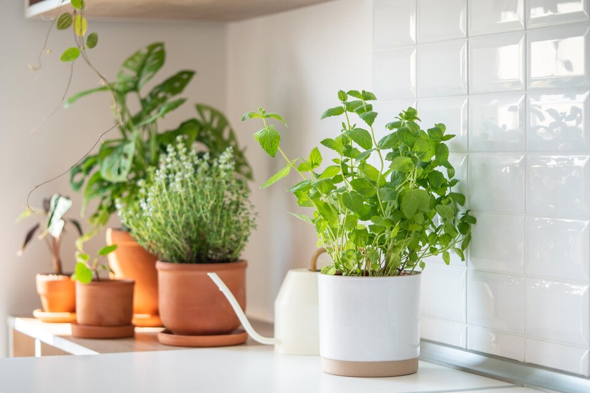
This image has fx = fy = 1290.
**Question:** What's the span of the large terracotta pot @ (x=136, y=272) along its longest direction in m? Answer in a sentence.
**Answer:** The maximum extent of the large terracotta pot @ (x=136, y=272) is roughly 0.19 m.

**Question:** Check whether the terracotta pot @ (x=200, y=297) measures more than 0.3 m from side to side.
**Answer:** No.

**Question:** From the image, estimate how long the plant pot drainage saucer @ (x=203, y=339) really is. (Unit: m) Answer in a sentence.
**Answer:** The physical length of the plant pot drainage saucer @ (x=203, y=339) comes to roughly 0.15 m.

**Question:** The potted mint plant @ (x=375, y=230) width in m? Answer in a sentence.
**Answer:** The breadth of the potted mint plant @ (x=375, y=230) is about 0.31 m.

**Question:** Tell me how far it is between the white watering can @ (x=288, y=312) and the potted mint plant @ (x=375, y=230). (Unit: m) Answer in a sentence.
**Answer:** The distance from the white watering can @ (x=288, y=312) to the potted mint plant @ (x=375, y=230) is 0.29 m.

